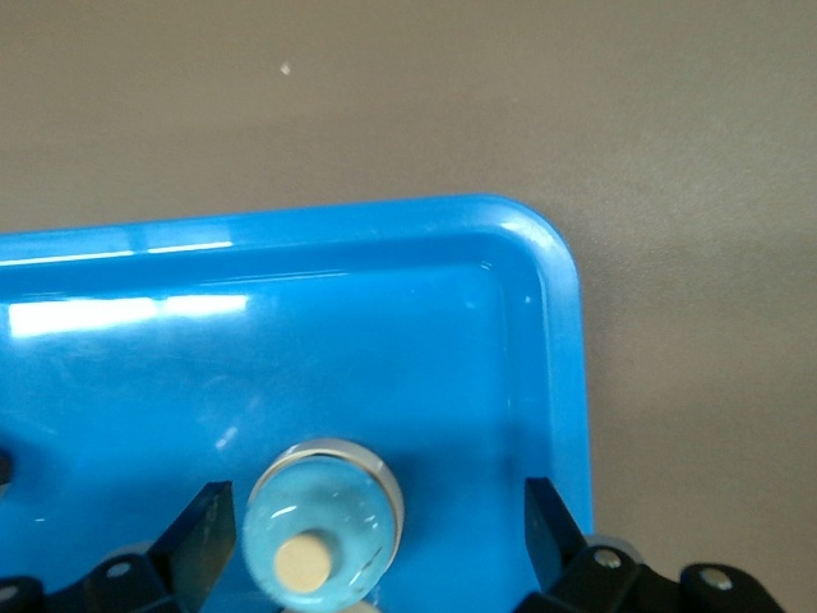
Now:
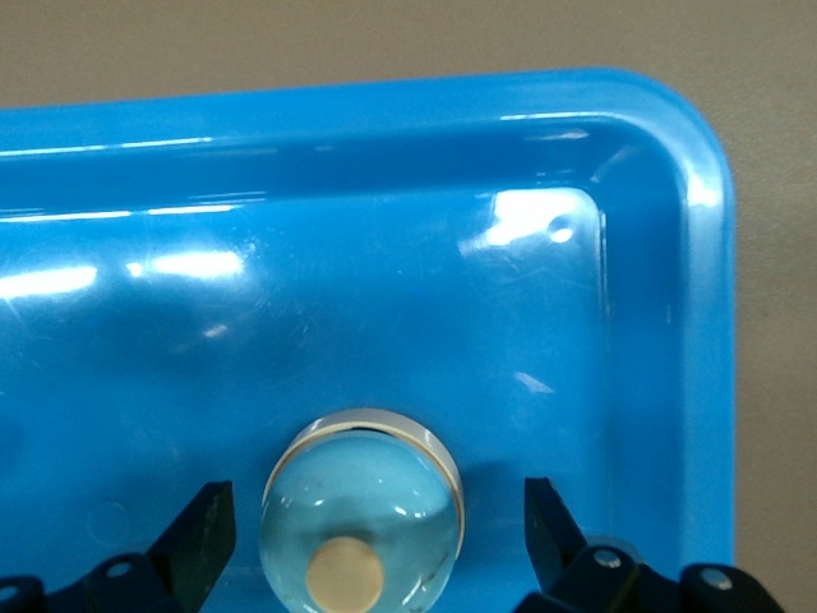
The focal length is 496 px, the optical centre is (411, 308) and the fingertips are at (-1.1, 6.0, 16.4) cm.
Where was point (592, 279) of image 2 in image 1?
[496, 334]
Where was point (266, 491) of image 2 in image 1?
[249, 500]
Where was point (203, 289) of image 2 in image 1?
[205, 349]
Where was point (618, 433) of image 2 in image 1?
[517, 450]
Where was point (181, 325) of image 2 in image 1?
[189, 376]
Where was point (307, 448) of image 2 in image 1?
[280, 469]
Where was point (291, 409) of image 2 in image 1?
[272, 438]
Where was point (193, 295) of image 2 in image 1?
[198, 354]
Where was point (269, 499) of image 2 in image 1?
[252, 507]
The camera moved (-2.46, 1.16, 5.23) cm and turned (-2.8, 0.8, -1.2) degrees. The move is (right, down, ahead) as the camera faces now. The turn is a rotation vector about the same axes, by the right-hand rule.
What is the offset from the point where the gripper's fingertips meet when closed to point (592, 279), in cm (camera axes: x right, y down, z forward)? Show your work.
Match in image 1: (496, 334)
Lens distortion: small
Without the rotation = (496, 334) rotated by (2.8, -0.8, 1.2) degrees = (488, 311)
Shift in x = 488 - 592 = -104 px
Pixels from centre = 488 - 411 = 77 px
Depth = (focal length × move right - pixels from centre × move ahead) / shift = (496 × (-2.46) - 77 × 5.23) / (-104) = (-1220.16 - 402.71) / (-104) = -1622.87 / (-104) = 15.6 cm
Right of the camera = (x - centre x) × depth / focal length = (592 - 411) × 15.6 / 496 = 5.7 cm
Down from the camera = (y - centre y) × depth / focal length = (279 - 308) × 15.6 / 496 = -0.9 cm
From the fingertips = (right, down, depth) - fingertips = (5.7, -0.9, 15.6) - (-1.1, 6.0, 16.4) = (6.8, -6.9, -0.8) cm
Between the fingers? no
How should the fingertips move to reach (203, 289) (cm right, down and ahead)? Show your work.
Match in image 1: (205, 349)
Lens distortion: small
Without the rotation = (205, 349) rotated by (2.8, -0.8, 1.2) degrees = (197, 320)
Shift in y = 320 - 289 = 31 px
Pixels from centre = 320 - 308 = 12 px
Depth = (focal length × move down - pixels from centre × move ahead) / shift = (496 × 1.16 - 12 × 5.23) / 31 = (575.36 - 62.76) / 31 = 512.6 / 31 = 16.5 cm
Right of the camera = (x - centre x) × depth / focal length = (203 - 411) × 16.5 / 496 = -6.9 cm
Down from the camera = (y - centre y) × depth / focal length = (289 - 308) × 16.5 / 496 = -0.6 cm
From the fingertips = (right, down, depth) - fingertips = (-6.9, -0.6, 16.5) - (-1.1, 6.0, 16.4) = (-5.8, -6.6, 0.1) cm
Between the fingers? no
